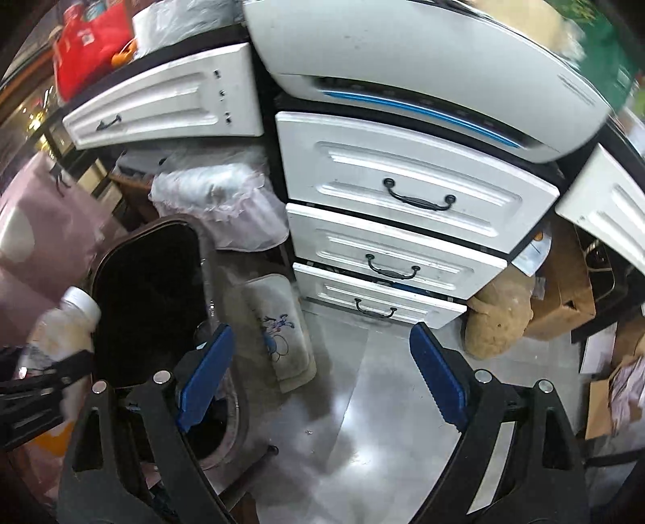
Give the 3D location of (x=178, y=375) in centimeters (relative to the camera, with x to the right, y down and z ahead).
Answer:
(-5.1, 4.1, 7.0)

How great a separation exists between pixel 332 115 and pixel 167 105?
279mm

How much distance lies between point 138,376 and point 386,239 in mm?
474

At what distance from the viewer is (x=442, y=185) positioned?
0.305m

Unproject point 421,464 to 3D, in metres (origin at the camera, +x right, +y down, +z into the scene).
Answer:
(0.287, 0.599, 0.506)

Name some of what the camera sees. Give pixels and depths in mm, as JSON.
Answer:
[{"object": "small printed mat", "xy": [278, 323], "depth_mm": 514}, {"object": "tan plush toy", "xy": [500, 315], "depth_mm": 534}, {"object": "bin", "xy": [149, 298], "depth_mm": 344}]

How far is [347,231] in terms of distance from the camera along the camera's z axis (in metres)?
0.435

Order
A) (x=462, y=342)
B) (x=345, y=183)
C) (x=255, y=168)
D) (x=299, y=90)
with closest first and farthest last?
1. (x=299, y=90)
2. (x=345, y=183)
3. (x=255, y=168)
4. (x=462, y=342)

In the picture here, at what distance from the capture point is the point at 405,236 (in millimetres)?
405

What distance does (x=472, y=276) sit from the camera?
0.430 meters

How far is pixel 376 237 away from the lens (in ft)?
1.392

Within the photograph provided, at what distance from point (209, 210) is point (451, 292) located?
54.4 cm

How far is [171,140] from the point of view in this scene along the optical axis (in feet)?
1.845

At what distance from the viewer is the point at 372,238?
1.406ft

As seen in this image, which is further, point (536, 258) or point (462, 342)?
point (462, 342)

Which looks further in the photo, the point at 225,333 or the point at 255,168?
the point at 255,168

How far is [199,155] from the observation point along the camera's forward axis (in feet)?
1.558

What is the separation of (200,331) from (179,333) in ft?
0.183
